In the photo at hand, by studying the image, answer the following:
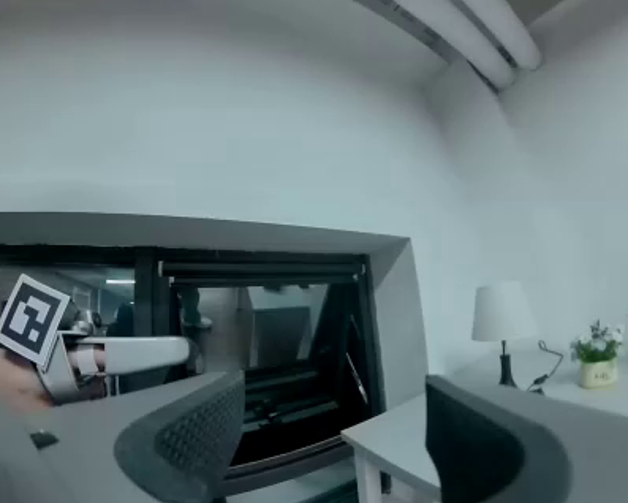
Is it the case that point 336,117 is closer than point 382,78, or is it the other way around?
point 336,117

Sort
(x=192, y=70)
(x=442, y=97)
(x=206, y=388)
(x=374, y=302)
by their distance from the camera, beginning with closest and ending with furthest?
(x=206, y=388)
(x=192, y=70)
(x=374, y=302)
(x=442, y=97)

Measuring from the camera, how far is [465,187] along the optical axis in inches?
48.36

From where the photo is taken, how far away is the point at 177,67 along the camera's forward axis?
70.9cm

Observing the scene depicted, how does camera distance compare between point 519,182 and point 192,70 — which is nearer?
point 192,70

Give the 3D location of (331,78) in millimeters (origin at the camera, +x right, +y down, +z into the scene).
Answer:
(74, -848, 1018)

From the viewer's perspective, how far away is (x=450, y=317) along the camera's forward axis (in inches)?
35.36

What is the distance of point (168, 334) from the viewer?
27.73 inches

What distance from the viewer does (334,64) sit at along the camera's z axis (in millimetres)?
1076

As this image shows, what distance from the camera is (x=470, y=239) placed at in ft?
3.70

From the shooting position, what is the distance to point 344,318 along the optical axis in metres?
1.17

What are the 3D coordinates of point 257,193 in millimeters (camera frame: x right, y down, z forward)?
(-169, -171, 688)

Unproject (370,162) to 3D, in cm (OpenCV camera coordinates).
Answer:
(23.3, -37.4, 93.8)

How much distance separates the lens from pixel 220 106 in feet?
2.40

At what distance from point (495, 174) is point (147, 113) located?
1.58 m

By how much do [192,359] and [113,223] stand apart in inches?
23.97

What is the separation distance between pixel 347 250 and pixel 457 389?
0.99 metres

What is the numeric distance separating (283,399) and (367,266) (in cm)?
92.1

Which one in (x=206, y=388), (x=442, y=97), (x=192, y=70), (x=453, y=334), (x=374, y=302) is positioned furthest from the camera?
(x=442, y=97)

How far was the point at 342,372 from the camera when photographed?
3.850 ft

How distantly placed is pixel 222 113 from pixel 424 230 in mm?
911

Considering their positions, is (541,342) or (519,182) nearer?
(541,342)

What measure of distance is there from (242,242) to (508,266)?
1262mm
